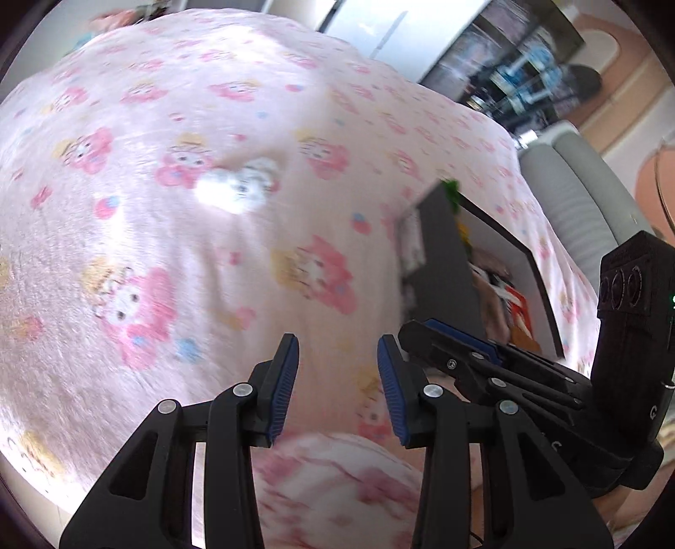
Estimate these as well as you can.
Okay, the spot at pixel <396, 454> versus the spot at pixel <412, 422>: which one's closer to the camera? The spot at pixel <412, 422>.
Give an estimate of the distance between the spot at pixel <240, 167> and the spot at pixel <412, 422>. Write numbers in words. Twenty-nine centimetres.
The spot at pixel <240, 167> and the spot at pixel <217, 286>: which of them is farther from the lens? The spot at pixel <240, 167>.
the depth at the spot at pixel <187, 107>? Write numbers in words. Twenty-seven centimetres.
